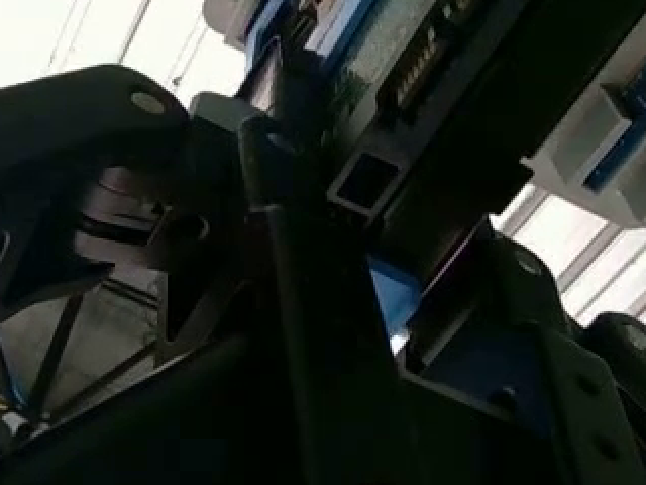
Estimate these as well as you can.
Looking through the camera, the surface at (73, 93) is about 10 centimeters away.
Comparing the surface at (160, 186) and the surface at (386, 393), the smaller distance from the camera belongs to the surface at (386, 393).
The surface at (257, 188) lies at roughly 10 centimeters from the camera.
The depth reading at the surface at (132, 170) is 10 centimeters.
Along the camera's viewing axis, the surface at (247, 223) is 10 centimeters out.
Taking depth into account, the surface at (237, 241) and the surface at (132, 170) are 2 centimeters apart.
